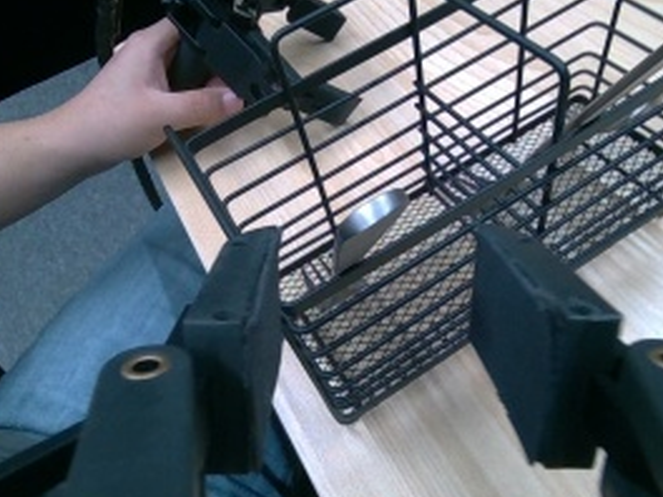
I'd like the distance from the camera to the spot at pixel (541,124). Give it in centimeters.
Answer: 31.3
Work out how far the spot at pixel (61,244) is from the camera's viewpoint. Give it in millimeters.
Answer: 1204
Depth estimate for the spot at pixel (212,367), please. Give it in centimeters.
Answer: 7.2
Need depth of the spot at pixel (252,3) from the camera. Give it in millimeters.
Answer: 326
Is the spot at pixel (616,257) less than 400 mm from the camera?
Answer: yes
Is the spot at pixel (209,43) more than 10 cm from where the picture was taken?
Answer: yes
